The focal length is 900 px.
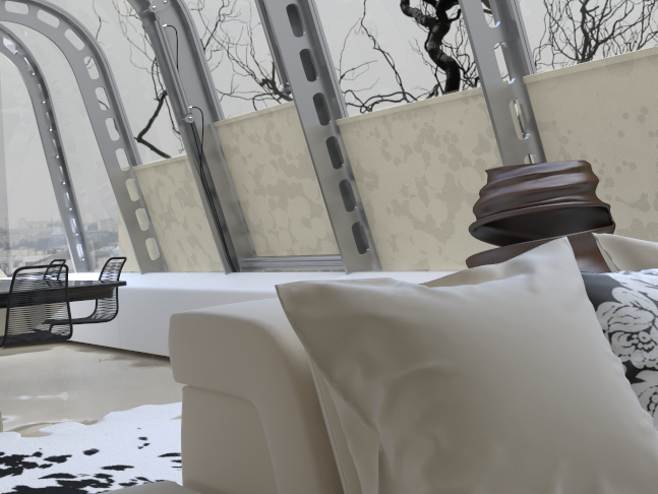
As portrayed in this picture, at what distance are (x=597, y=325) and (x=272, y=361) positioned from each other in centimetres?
59

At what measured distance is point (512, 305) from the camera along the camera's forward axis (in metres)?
1.52

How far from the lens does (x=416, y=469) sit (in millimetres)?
1382

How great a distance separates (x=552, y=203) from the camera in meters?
3.55

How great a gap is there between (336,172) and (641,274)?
4.16 metres

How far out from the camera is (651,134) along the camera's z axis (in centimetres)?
424

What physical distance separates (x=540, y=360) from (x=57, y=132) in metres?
8.81

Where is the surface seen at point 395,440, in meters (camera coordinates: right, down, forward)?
(0.10, 0.30, 1.42)

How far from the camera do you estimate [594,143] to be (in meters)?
4.48

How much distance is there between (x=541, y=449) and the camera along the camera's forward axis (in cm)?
138

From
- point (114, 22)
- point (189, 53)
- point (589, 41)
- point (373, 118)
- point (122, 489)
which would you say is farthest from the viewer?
point (114, 22)

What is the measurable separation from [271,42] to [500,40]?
5.57 ft

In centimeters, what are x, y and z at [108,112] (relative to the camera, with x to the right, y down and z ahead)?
(-205, -125, 821)

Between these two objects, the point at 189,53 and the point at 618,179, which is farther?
the point at 189,53

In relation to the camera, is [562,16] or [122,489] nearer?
[122,489]

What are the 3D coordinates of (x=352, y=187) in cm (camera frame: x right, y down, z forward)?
(15, -40, 599)

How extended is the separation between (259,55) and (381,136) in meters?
1.31

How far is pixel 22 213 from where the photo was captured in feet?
31.8

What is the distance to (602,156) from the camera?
4475 millimetres

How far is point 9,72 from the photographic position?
30.1ft

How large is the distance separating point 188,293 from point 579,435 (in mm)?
5944

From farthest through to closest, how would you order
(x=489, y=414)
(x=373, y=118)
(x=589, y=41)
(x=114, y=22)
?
(x=114, y=22) → (x=373, y=118) → (x=589, y=41) → (x=489, y=414)

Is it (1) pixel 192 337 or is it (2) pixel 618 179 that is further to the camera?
(2) pixel 618 179
